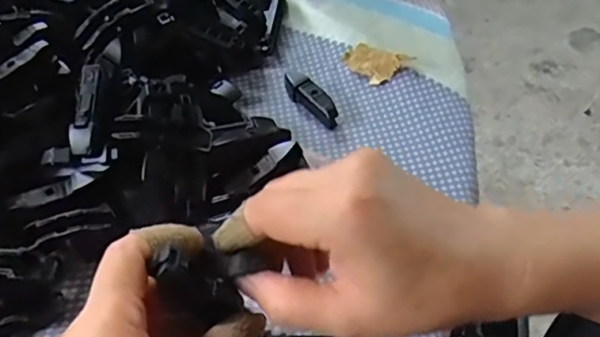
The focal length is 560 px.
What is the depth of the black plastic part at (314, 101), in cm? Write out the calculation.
Edges: (284, 74), (337, 117)
Real span ≈ 4.7 cm
Apparent span = √((337 − 284)² + (117 − 74)²) = 68 px
Distance from the camera = focal length × real span / apparent span = 560 × 4.7 / 68 = 38.7 cm
